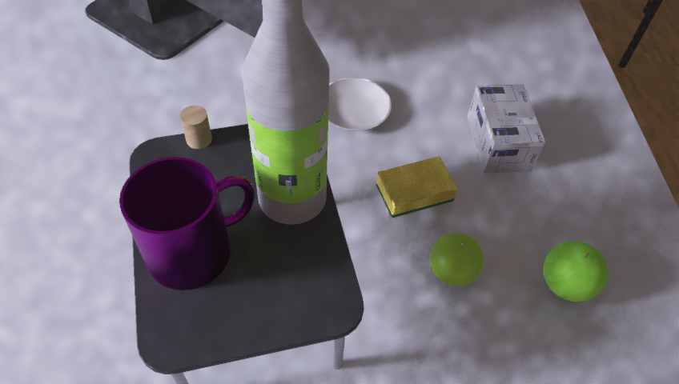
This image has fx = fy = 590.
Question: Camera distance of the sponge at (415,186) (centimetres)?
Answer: around 84.2 centimeters

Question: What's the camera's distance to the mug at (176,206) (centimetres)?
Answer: around 61.3 centimeters

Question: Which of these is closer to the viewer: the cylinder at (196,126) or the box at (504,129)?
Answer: the cylinder

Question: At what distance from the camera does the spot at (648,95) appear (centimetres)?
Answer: around 213.7 centimeters

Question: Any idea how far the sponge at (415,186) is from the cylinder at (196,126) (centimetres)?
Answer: around 32.8 centimeters

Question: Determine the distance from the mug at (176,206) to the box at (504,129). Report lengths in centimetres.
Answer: around 49.1 centimeters

